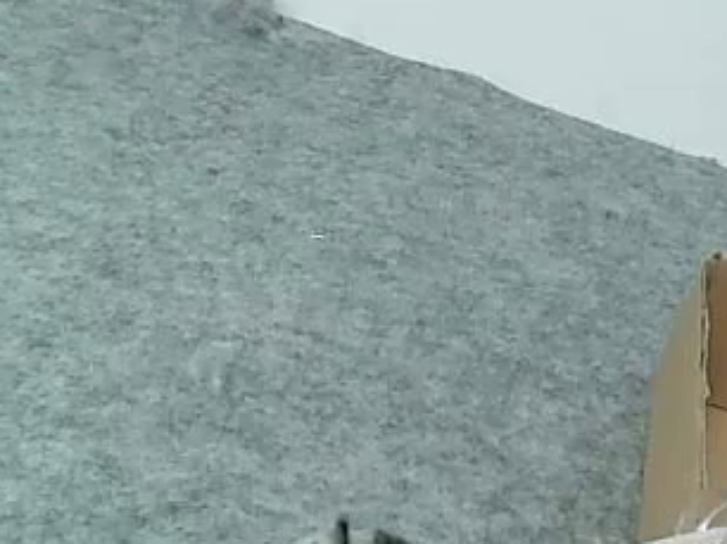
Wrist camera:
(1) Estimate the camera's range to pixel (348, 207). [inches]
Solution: roughly 14.6 inches
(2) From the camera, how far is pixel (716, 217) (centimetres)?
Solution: roughly 41.8 centimetres
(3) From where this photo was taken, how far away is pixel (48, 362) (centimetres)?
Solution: roughly 28.9 centimetres
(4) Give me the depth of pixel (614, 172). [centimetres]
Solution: roughly 43.1 centimetres
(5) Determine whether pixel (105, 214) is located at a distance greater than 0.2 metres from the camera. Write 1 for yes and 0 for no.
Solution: 1
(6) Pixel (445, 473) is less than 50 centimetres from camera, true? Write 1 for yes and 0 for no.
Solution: 1
